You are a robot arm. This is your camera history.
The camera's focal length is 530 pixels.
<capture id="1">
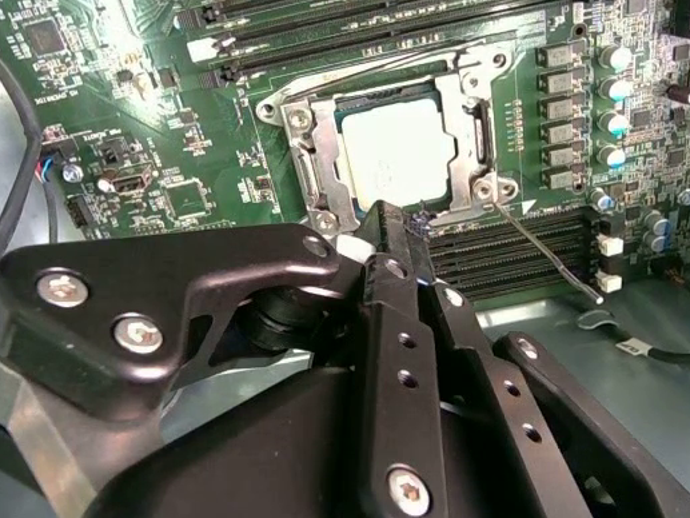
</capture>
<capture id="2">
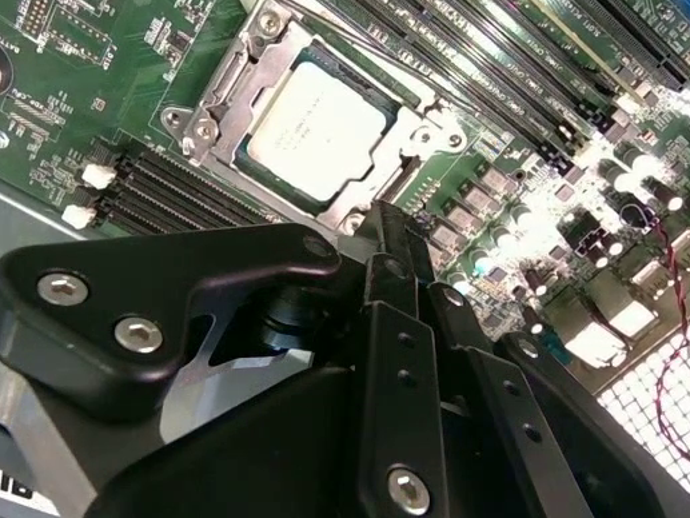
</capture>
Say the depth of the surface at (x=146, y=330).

Roughly 2.9 in

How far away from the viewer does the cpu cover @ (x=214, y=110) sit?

Roughly 7.8 in

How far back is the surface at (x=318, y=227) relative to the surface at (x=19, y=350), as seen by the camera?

Roughly 6.1 in

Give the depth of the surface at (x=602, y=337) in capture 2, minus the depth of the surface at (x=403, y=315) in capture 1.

4.8 in

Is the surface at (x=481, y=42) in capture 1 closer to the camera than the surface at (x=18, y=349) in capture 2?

Nope

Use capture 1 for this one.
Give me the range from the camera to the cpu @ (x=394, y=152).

Roughly 8.5 in

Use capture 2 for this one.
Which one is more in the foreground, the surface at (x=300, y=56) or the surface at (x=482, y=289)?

The surface at (x=300, y=56)

